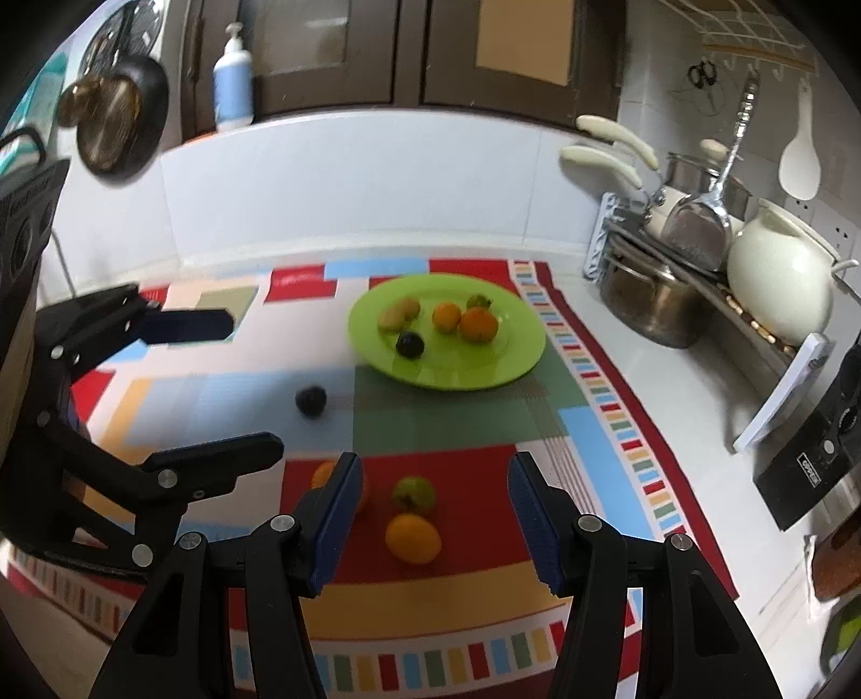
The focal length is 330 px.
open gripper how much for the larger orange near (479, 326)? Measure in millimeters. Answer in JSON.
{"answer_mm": 41}

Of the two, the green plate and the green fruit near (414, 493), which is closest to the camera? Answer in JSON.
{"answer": "green fruit"}

